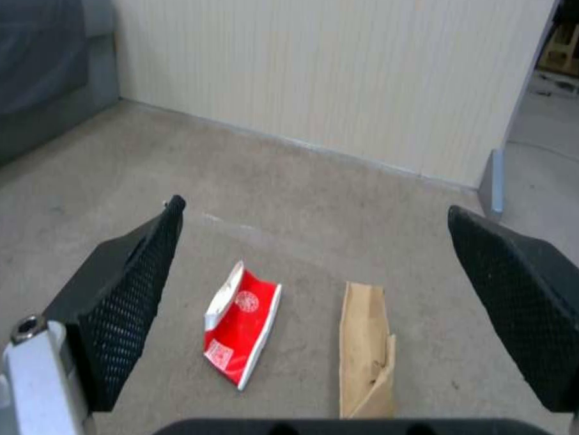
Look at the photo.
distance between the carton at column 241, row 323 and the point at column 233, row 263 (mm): 140
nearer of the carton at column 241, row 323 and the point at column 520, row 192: carton at column 241, row 323
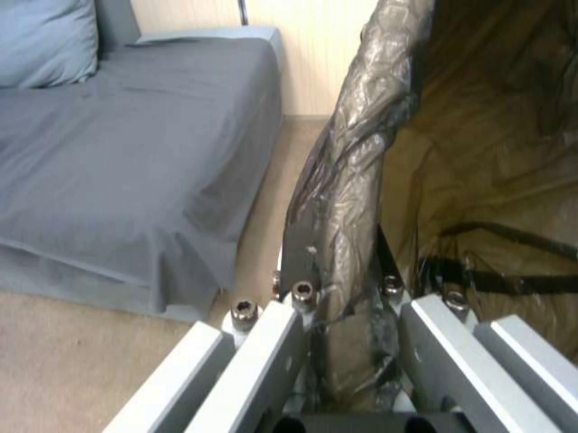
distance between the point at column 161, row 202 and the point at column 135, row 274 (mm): 116
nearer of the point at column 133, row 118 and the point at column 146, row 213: point at column 146, row 213
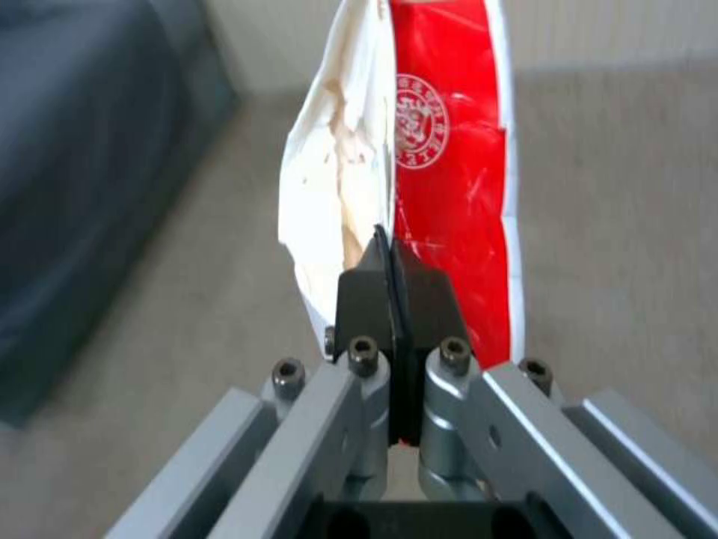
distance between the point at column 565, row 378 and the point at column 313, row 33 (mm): 751
